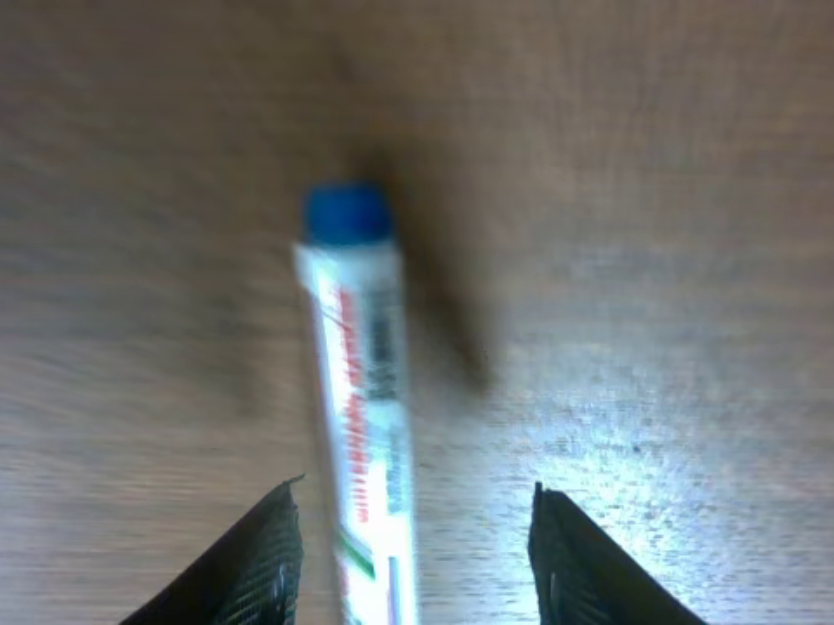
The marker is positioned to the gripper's left.
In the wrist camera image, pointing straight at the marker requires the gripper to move up.
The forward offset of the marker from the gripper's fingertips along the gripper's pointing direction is 1.2 cm.
